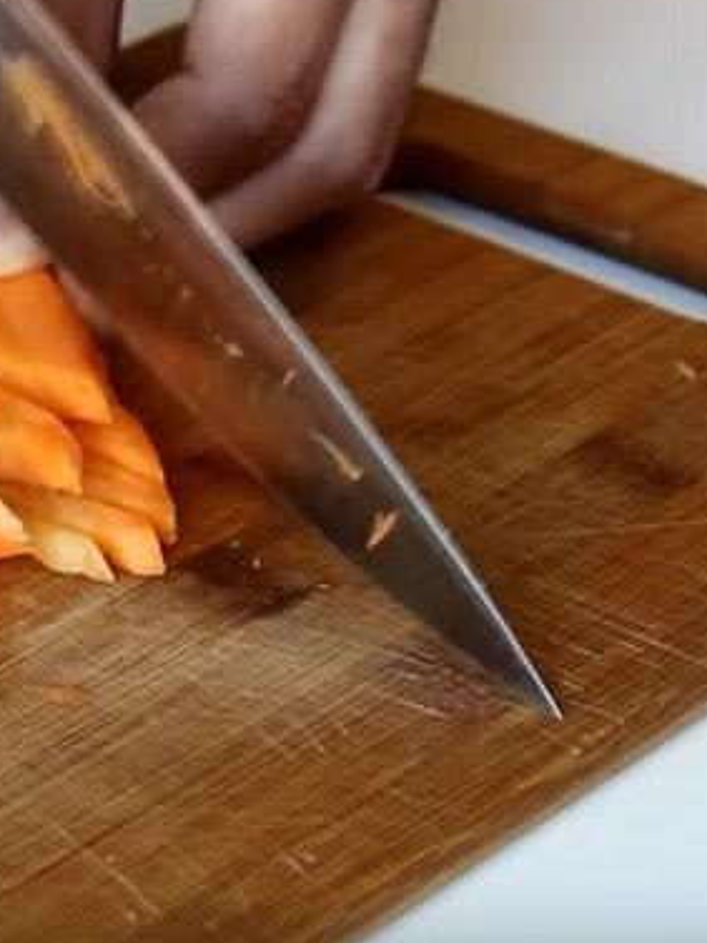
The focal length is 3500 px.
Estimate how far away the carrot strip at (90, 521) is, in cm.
55.8
